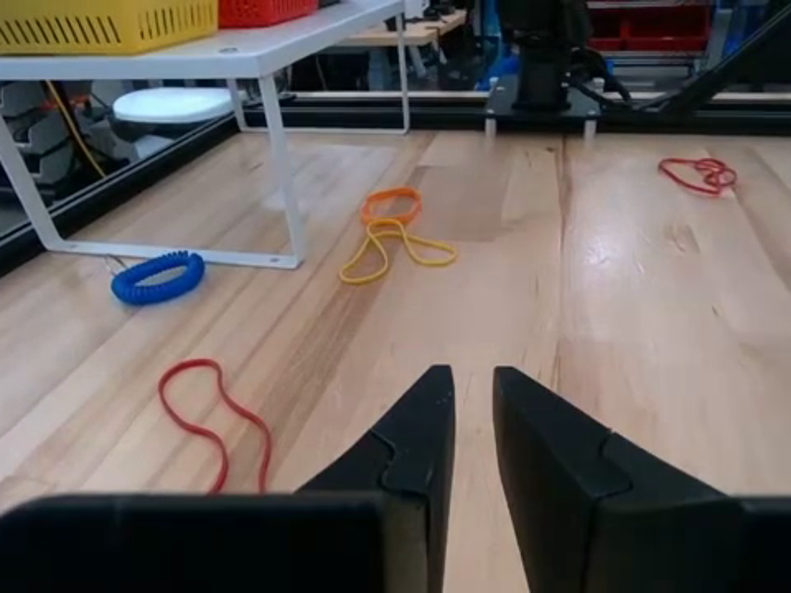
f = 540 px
(1) lateral/vertical alignment correction for the yellow basket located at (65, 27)
Report lengths in cm.
Solution: 21.3 centimetres to the left / 9.9 centimetres up
(2) By how much should the gripper move forward to bring its tips level with the yellow basket (cm)?
Solution: 23.3 centimetres
